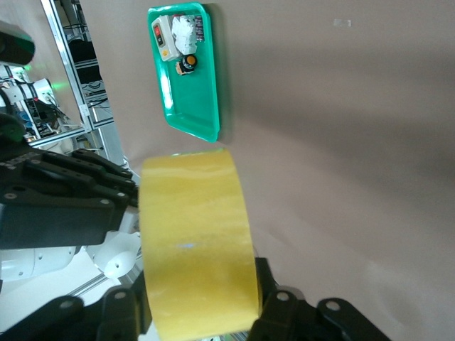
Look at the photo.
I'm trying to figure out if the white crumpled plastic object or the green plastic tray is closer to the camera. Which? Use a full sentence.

The nearer to the camera, of the white crumpled plastic object and the green plastic tray, is the white crumpled plastic object.

